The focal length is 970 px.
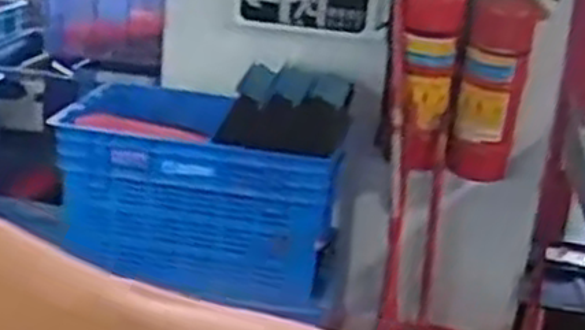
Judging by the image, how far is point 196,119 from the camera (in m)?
2.186

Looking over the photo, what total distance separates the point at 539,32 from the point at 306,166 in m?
0.502

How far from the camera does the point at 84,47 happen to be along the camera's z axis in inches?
102.80

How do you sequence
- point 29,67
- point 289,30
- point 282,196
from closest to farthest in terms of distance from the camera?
1. point 282,196
2. point 289,30
3. point 29,67

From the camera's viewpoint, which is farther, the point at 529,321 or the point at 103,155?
the point at 529,321

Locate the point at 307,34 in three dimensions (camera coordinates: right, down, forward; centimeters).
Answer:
(3.1, -27.2, 202.5)

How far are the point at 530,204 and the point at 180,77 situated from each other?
35.70 inches

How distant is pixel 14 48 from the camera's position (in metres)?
2.733

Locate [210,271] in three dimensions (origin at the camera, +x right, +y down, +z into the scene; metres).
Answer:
(-0.169, 0.220, 1.990)

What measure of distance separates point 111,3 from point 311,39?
2.734 feet

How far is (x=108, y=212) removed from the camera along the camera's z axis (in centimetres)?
194.5

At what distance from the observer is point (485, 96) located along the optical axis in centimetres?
185.3

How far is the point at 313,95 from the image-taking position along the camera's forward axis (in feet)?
6.295

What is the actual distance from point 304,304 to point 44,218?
804 millimetres

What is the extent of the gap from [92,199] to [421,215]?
26.90 inches

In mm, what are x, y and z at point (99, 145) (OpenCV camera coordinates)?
(-379, -38, 1883)

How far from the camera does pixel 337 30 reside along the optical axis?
2.009 m

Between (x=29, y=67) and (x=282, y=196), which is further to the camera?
(x=29, y=67)

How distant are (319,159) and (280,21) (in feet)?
1.214

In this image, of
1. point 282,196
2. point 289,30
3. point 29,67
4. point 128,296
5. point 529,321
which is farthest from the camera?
point 29,67

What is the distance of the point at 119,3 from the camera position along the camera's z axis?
2.654 meters

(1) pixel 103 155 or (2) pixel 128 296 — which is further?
(1) pixel 103 155

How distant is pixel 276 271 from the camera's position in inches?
76.79
